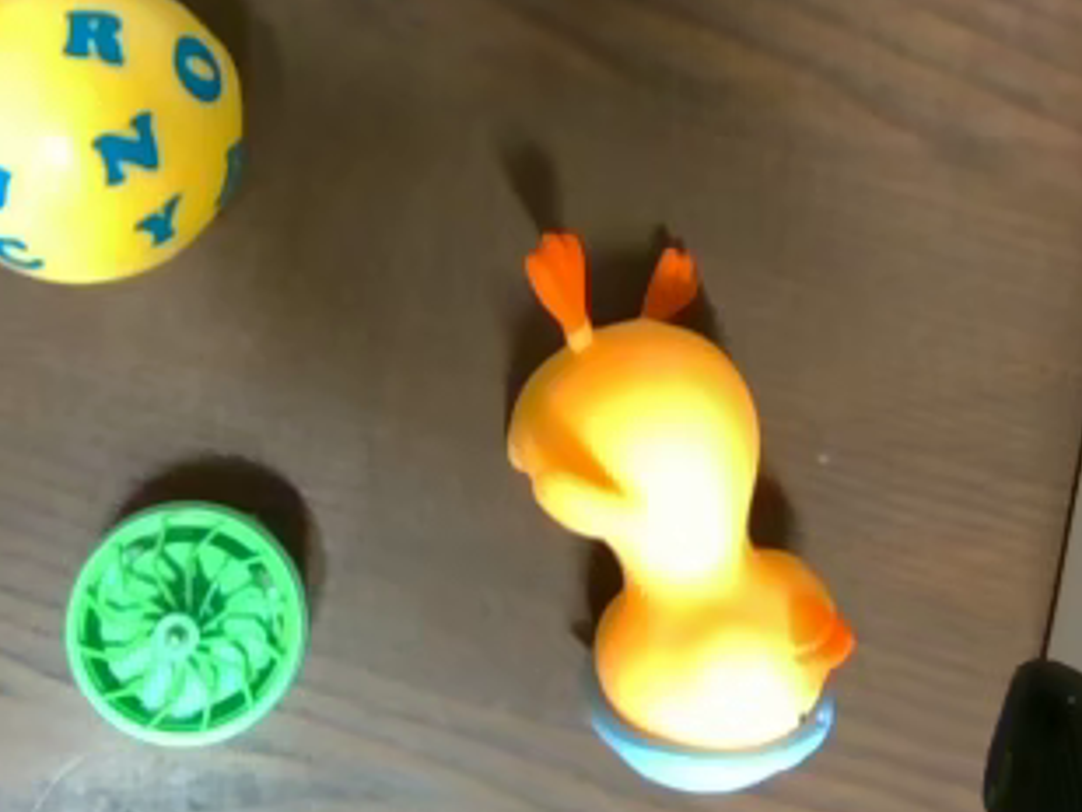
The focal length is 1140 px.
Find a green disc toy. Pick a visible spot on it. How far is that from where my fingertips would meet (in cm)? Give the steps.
Where the fingertips would meet: at (419, 723), depth ≈ 9.5 cm
Green disc toy: at (187, 610), depth ≈ 24.3 cm
Forward = object depth − fingertip depth = 24.3 − 9.5 = 14.8 cm
Right of the fingertips ≈ -5.1 cm
Down from the fingertips ≈ 2.8 cm
Straight-line distance = √(forward² + right² + down²) = √(14.8² + (-5.1)² + 2.8²) = 15.9 cm
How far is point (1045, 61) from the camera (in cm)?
30.1
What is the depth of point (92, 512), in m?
0.268
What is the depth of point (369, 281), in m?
0.279
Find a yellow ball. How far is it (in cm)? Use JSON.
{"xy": [78, 89], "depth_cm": 21.2}
